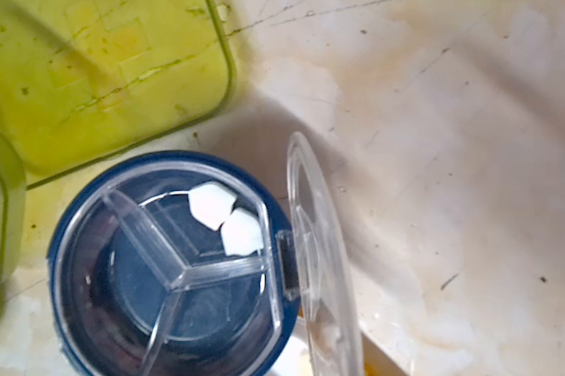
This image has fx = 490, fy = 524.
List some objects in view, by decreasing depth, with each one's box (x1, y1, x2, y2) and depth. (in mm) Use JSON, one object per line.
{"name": "white pill", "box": [221, 208, 264, 256], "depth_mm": 154}
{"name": "white pill", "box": [187, 181, 237, 230], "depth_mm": 153}

